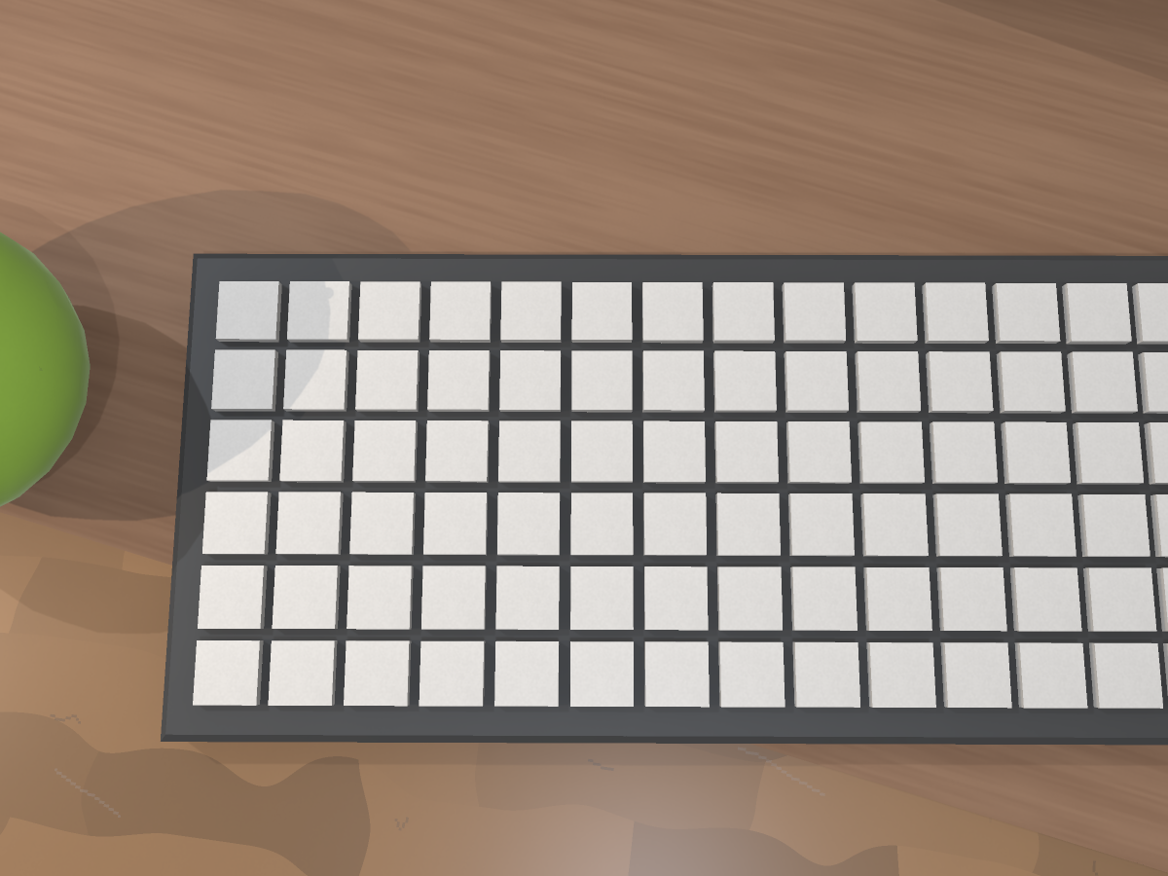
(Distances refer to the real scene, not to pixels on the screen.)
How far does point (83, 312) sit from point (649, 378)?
16.3 cm

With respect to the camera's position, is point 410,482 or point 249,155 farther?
point 249,155

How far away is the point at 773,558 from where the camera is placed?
27.2cm

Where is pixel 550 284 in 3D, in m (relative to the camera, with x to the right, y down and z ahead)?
(-0.009, -0.041, 0.281)

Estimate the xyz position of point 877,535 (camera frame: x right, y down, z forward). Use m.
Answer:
(0.076, 0.025, 0.270)

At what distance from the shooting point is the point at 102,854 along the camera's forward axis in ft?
0.90

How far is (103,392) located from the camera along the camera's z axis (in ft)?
0.96

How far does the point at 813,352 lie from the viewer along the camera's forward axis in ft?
0.91

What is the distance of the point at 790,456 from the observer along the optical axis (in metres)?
0.27

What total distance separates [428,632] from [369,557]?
25mm

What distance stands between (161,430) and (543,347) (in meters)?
0.11

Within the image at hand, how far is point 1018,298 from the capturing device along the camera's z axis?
28.0 cm

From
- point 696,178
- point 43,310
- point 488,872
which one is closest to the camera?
point 43,310

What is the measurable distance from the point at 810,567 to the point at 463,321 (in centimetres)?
11.1

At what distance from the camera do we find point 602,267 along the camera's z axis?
0.934 ft

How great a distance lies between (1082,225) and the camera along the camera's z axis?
0.30 meters

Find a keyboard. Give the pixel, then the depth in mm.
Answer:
(672, 500), 271 mm
